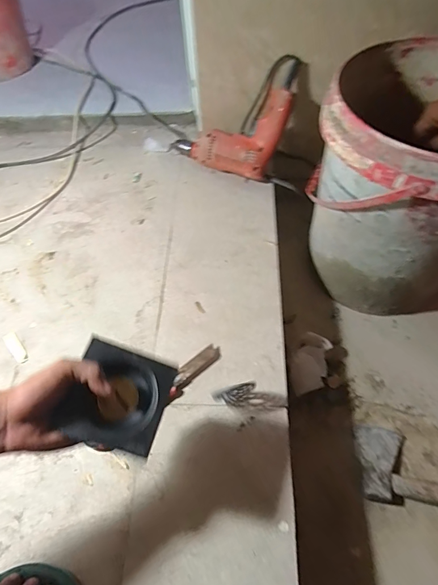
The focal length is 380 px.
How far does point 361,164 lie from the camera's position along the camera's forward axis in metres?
0.493

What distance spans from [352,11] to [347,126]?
0.304m

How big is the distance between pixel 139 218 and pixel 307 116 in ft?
1.330

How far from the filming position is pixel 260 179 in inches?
30.94

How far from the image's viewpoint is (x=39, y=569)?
16.48 inches

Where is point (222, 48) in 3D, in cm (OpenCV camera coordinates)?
(0.7, -44.6, 68.8)

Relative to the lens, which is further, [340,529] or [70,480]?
[340,529]

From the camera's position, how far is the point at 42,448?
0.354 m

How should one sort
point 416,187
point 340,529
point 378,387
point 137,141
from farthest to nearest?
point 137,141
point 378,387
point 340,529
point 416,187

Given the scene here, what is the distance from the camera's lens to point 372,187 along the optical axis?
0.516 meters

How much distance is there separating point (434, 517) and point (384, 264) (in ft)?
1.243

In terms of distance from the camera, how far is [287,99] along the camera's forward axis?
70.0 centimetres

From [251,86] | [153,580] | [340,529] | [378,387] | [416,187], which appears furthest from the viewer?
[251,86]

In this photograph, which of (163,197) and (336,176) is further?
(163,197)

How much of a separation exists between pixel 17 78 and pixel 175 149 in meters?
0.544

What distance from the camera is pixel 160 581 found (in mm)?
416

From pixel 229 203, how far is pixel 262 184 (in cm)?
9.0

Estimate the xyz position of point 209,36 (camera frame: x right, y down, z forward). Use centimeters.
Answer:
(-1.7, -46.2, 67.7)

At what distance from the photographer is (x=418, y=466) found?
1.908ft

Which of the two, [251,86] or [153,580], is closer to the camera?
[153,580]

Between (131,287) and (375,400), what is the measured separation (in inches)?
18.15

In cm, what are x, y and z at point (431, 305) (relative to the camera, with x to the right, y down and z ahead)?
(41.3, 2.5, 72.9)

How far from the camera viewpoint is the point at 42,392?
1.149 ft
